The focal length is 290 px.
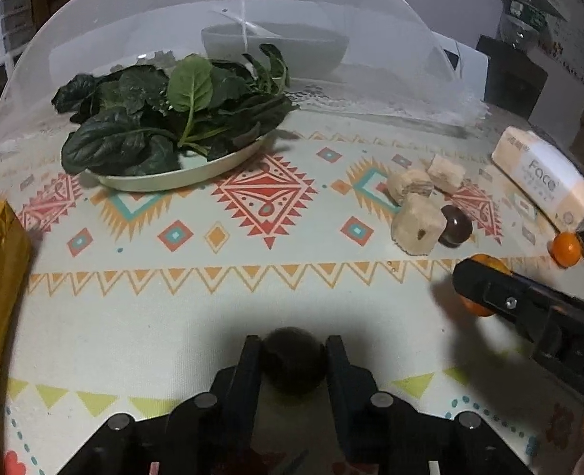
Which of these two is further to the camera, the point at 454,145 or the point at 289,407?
the point at 454,145

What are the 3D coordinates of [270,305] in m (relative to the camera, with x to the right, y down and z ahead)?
(-0.011, 0.033, 0.142)

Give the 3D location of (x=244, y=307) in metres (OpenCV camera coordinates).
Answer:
(-0.023, 0.034, 0.140)

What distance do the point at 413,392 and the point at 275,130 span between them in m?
0.240

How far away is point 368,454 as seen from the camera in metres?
0.059

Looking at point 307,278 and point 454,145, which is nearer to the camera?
point 307,278

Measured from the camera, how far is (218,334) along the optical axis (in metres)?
0.129

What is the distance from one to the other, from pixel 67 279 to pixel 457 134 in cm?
44.0

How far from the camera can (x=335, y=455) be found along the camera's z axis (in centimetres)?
9.6

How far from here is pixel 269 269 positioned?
0.157 metres

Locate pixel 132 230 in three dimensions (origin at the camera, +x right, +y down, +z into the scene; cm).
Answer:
(-10.1, -0.6, 16.6)

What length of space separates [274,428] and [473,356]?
114mm

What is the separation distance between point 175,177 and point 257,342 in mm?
123

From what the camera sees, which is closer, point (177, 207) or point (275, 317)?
point (275, 317)

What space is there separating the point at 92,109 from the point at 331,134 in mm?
219

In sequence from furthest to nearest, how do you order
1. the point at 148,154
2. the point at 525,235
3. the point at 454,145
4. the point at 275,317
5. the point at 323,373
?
the point at 454,145, the point at 525,235, the point at 148,154, the point at 275,317, the point at 323,373

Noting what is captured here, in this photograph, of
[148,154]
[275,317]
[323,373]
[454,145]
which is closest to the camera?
[323,373]

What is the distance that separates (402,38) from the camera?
11.23 inches

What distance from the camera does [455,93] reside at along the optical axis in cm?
29.2

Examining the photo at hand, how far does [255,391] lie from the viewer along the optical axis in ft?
0.294

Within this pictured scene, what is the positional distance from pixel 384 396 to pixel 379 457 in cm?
1.9

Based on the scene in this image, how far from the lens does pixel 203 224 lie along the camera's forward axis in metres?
0.175

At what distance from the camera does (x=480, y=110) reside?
0.289 metres
